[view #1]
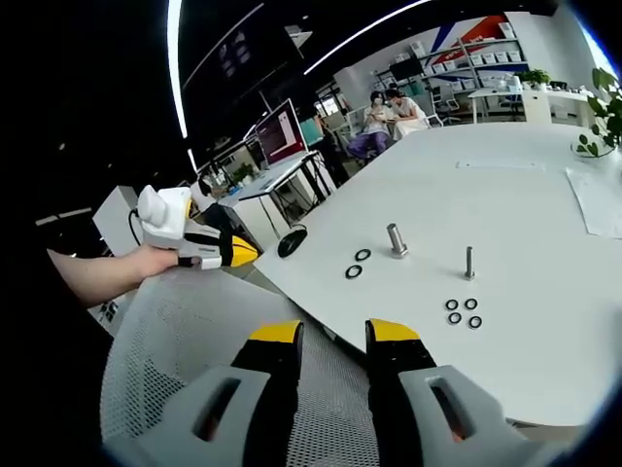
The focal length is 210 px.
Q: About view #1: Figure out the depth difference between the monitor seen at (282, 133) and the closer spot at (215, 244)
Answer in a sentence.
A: The monitor seen at (282, 133) is 52.7 cm farther back.
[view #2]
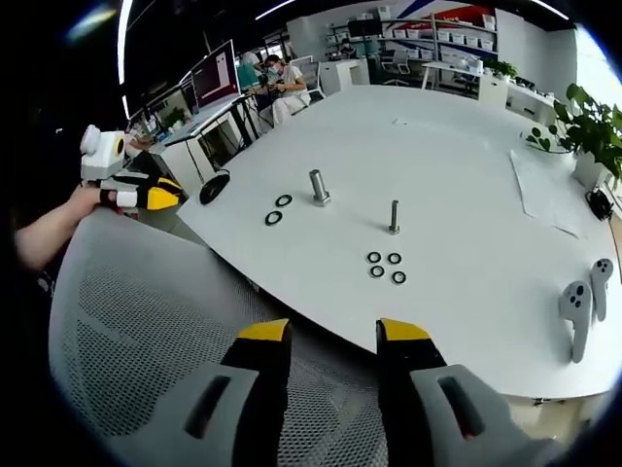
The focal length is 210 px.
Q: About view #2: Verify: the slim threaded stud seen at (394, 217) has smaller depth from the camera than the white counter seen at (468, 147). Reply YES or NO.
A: YES
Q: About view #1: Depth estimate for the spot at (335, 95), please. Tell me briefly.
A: Estimated at 530.8 cm.
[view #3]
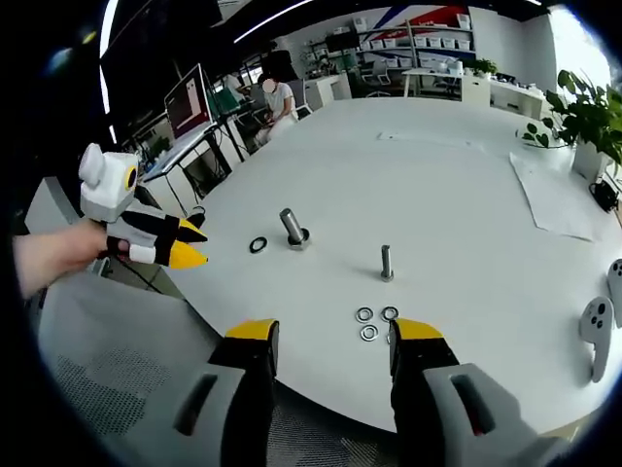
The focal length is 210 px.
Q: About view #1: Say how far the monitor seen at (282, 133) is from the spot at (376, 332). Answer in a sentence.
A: My estimate is 89.7 cm.
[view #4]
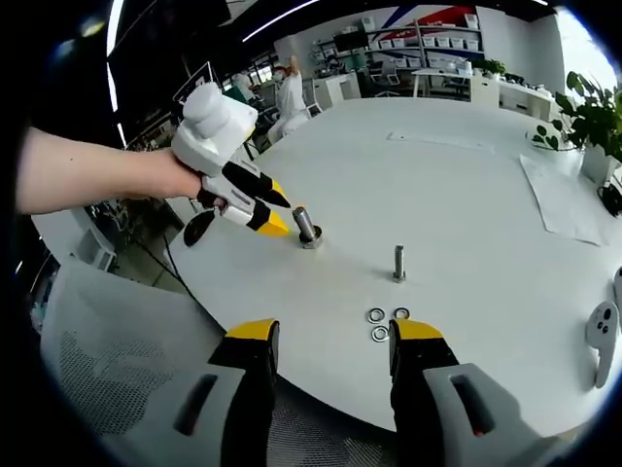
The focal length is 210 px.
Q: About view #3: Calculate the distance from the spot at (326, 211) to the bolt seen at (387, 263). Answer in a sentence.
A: That's roughly 17.4 cm.
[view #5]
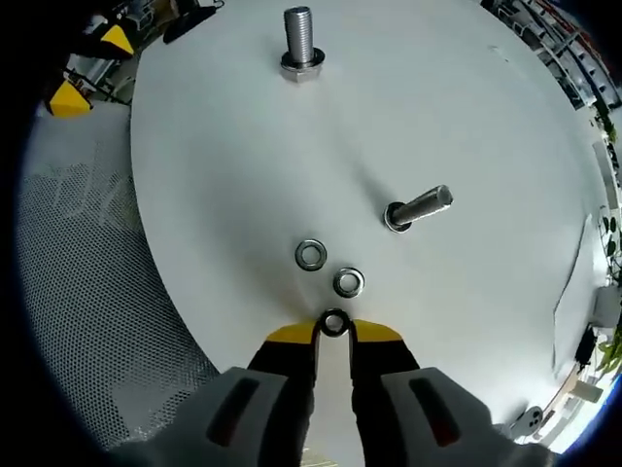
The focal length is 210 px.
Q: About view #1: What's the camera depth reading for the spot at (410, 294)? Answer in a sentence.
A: It's about 29.2 cm away.
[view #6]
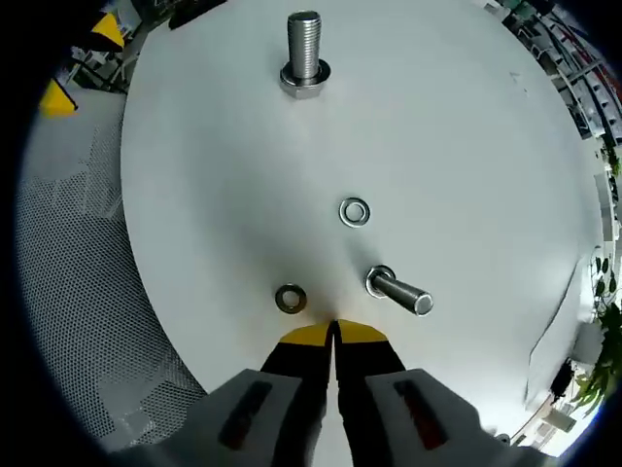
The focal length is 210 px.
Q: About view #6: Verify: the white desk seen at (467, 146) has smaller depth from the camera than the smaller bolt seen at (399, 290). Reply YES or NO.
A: NO
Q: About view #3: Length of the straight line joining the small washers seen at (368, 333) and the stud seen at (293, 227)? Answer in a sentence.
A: My estimate is 17.3 cm.
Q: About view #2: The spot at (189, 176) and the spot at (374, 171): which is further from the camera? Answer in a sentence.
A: The spot at (189, 176) is the more distant one.
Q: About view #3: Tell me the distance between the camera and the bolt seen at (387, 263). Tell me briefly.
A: Close to 22.0 cm.
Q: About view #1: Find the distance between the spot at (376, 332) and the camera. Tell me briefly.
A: About 8.9 cm.
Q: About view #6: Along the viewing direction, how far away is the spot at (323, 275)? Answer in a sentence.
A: The depth is 12.3 cm.
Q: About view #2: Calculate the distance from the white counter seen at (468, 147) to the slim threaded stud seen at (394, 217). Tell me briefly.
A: ~37.0 cm
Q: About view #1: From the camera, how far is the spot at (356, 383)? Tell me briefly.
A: Looks like 21.8 cm.
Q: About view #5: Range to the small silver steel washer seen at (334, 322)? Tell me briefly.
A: About 12.1 cm from the camera.
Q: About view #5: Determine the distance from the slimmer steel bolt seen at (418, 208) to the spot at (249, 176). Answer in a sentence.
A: It's about 10.7 cm.
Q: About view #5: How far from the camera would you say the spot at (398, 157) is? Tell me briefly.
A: Maybe 13.3 cm.
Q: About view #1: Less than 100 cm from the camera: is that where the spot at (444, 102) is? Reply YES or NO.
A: NO
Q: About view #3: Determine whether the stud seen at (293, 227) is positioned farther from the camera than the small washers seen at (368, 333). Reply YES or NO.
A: YES
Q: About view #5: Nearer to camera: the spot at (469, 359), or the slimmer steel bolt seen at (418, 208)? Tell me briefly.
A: The slimmer steel bolt seen at (418, 208), I think.
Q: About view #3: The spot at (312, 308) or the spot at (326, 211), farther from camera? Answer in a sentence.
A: My answer is the spot at (326, 211).
